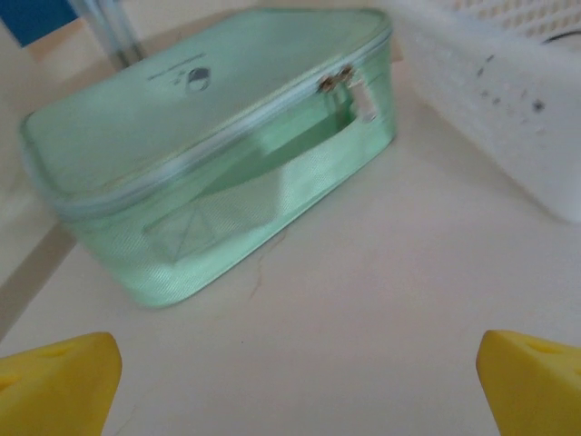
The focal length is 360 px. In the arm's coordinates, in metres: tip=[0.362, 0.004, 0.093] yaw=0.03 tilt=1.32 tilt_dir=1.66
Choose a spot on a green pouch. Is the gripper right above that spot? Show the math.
Green pouch: at (174, 165)
Where the gripper would land: below the image
Error right in the image ~ -0.058 m
Error up in the image ~ 0.098 m
Image right, in the arm's axes = (cos(yaw), sin(yaw)) = (cos(0.03), sin(0.03)) = (1.000, 0.030)
Image up, in the arm's axes = (-sin(yaw), cos(yaw)) = (-0.030, 1.000)
Move = error right * image right + error up * image up = -0.058 * (1.000, 0.030) + 0.098 * (-0.030, 1.000) = (-0.061, 0.096) m
Target = tip + move = (0.362, 0.004) + (-0.061, 0.096) = (0.301, 0.100) m
Length of the move = sqrt((-0.061)**2 + 0.096**2) = 0.114 m
Lined up (within 0.02 m)? 0.114 >= 0.02, so no
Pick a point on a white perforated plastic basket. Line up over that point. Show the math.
White perforated plastic basket: at (495, 64)
Where the gripper would land: below the image
Error right in the image ~ 0.093 m
Error up in the image ~ 0.113 m
Image right, in the arm's axes = (cos(yaw), sin(yaw)) = (cos(0.03), sin(0.03)) = (1.000, 0.030)
Image up, in the arm's axes = (-sin(yaw), cos(yaw)) = (-0.030, 1.000)
Move = error right * image right + error up * image up = 0.093 * (1.000, 0.030) + 0.113 * (-0.030, 1.000) = (0.090, 0.116) m
Target = tip + move = (0.362, 0.004) + (0.090, 0.116) = (0.452, 0.120) m
Length of the move = sqrt(0.090**2 + 0.116**2) = 0.147 m
Lined up before the move (within 0.02 m)? 0.147 >= 0.02, so no
